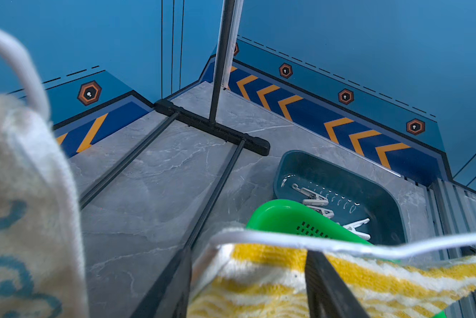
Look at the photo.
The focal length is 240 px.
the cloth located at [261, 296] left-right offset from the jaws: right by 0.004 m
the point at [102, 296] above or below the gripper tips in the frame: below
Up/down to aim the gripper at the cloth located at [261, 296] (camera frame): down
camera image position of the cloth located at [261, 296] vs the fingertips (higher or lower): lower
